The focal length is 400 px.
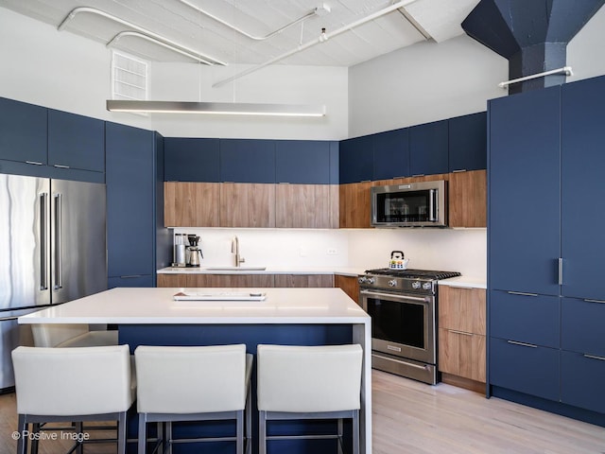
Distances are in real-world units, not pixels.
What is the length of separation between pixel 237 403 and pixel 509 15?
3476 millimetres

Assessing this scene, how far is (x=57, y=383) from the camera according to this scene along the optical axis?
1771 mm

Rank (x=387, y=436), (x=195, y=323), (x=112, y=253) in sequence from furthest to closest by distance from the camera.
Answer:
(x=112, y=253), (x=387, y=436), (x=195, y=323)

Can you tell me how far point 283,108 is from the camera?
292 cm

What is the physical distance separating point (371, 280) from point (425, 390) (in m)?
1.11

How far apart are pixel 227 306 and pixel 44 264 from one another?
7.31 feet

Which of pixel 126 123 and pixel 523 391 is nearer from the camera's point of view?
pixel 523 391

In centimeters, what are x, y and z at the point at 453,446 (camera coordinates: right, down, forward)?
(95, 138, 254)

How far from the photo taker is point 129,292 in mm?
2854

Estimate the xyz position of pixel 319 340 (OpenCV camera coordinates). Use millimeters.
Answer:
(100, 648, 2311)

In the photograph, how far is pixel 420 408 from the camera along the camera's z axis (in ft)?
10.2

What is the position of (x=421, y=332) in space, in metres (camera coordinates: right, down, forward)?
(1.08, 0.96, 3.68)

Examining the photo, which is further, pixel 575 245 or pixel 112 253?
pixel 112 253

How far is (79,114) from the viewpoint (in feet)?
13.4

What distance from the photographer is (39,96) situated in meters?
3.98

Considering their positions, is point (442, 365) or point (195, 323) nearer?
point (195, 323)

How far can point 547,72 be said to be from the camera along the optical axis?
3.17m

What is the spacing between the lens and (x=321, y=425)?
2.34 metres

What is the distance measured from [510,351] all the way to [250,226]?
9.84 feet

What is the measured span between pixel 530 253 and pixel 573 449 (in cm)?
132

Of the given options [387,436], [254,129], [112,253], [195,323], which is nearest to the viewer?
[195,323]

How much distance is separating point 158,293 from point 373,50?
360 centimetres

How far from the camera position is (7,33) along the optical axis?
3.74m
